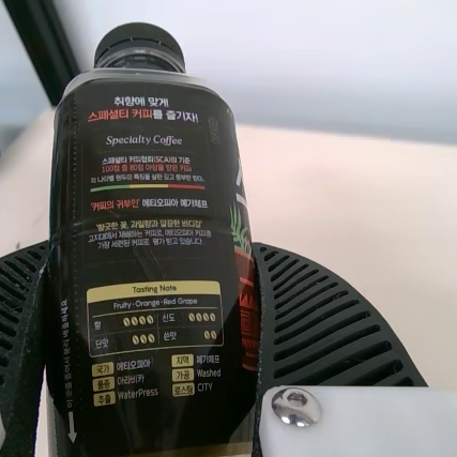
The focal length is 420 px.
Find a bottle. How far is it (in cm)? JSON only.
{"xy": [153, 347], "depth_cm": 9.1}
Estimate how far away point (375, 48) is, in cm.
40.4
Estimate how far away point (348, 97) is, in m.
0.451
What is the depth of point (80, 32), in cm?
52.0
